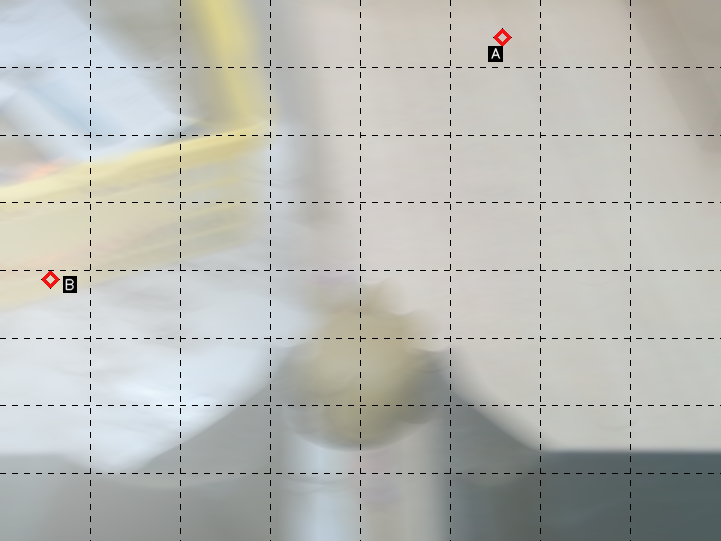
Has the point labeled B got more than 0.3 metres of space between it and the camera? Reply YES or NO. YES
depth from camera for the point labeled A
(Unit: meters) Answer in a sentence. In camera coordinates, the point labeled A has a depth of 0.260 metres.
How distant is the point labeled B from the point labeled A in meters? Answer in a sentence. As the crow flies, the point labeled A to the point labeled B is 0.532 metres.
